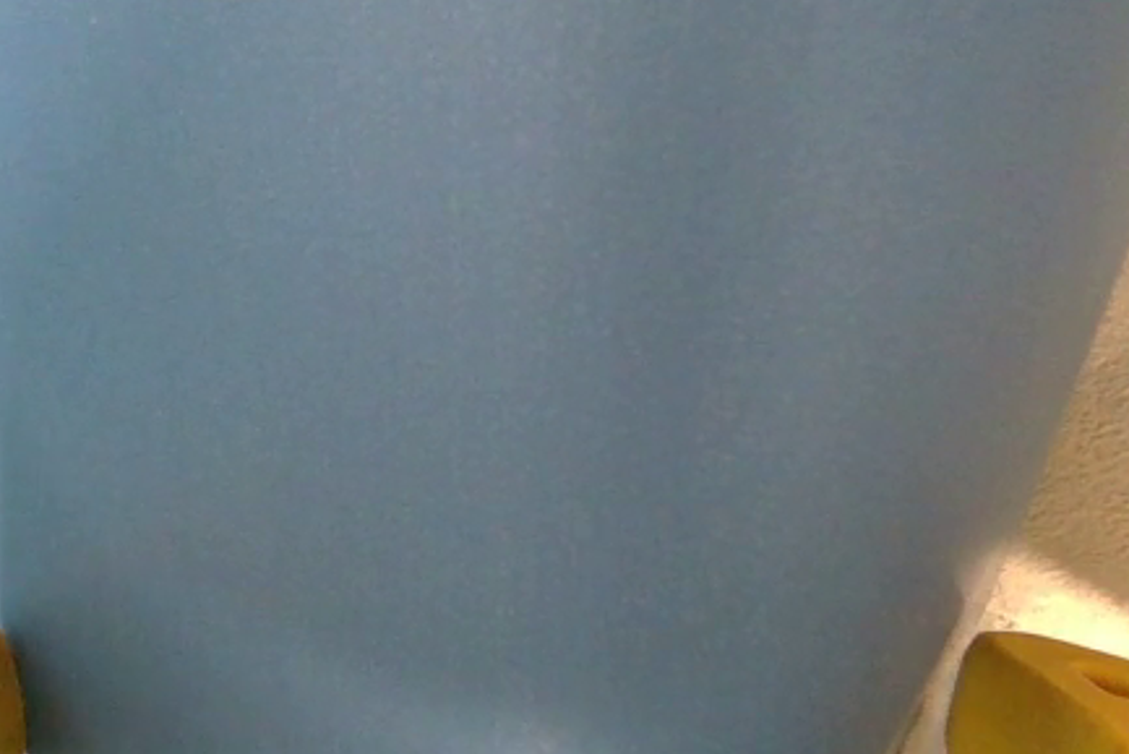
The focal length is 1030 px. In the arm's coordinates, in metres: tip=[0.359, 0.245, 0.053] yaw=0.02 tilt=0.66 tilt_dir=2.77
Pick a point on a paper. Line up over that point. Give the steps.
Paper: pixel (465, 335)
Going straight down, the gripper lands at: (486, 680)
Offset right in the image ≈ 0.016 m (as if seen from straight overhead; perspective puts the point's pixel left of the landing spot)
Offset up in the image ≈ 0.040 m
Image right, in the arm's axes = (cos(yaw), sin(yaw)) = (cos(0.02), sin(0.02)) = (1.000, 0.020)
Image up, in the arm's axes = (-sin(yaw), cos(yaw)) = (-0.020, 1.000)
Move = offset right × image right + offset up × image up = 0.016 × (1.000, 0.020) + 0.040 × (-0.020, 1.000) = (0.015, 0.040) m
New position = tip + move = (0.359, 0.245) + (0.015, 0.040) = (0.374, 0.285) m
Length of the move = √(0.015² + 0.040²) = 0.043 m
Lined up before the move (within 0.02 m)? 0.043 ≥ 0.02, so no
